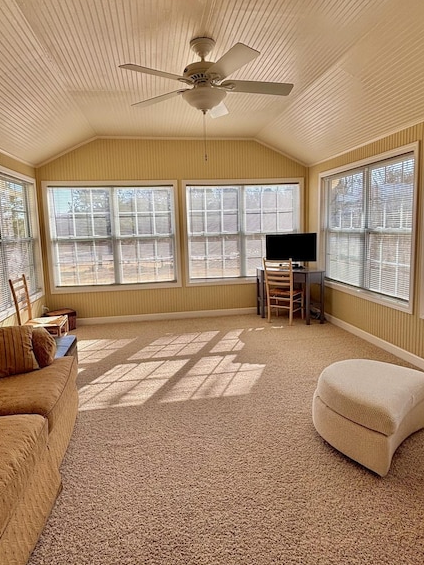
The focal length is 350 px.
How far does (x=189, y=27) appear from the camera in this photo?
2.46 m

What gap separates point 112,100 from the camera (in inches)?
147

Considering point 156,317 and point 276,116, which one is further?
point 156,317

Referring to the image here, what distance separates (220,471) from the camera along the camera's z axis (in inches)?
87.4

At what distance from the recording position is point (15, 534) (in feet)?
4.96

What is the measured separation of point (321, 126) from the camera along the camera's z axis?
14.2ft

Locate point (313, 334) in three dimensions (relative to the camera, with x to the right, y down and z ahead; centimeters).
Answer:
(138, 69, 488)

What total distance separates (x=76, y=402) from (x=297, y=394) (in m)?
1.87

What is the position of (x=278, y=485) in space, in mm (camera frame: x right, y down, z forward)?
(379, 1164, 2098)

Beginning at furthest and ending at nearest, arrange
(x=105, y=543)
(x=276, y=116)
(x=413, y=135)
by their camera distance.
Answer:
(x=276, y=116) > (x=413, y=135) > (x=105, y=543)

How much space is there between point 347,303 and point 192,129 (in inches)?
132

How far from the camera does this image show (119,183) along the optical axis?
5.26 metres

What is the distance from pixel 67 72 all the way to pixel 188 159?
2.56 metres

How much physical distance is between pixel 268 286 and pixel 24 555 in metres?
4.32

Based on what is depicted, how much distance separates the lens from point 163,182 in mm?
5378

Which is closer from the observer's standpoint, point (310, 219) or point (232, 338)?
point (232, 338)

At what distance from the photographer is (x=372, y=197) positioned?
435cm

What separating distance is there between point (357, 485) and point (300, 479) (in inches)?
12.5

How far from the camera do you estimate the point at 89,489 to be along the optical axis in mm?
2082

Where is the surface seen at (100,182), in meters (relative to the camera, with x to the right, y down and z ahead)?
(-1.71, -1.54, 5.20)

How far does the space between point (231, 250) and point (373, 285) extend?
2.27 metres

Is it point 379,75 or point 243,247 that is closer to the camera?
point 379,75

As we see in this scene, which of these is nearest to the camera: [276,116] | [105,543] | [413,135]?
[105,543]
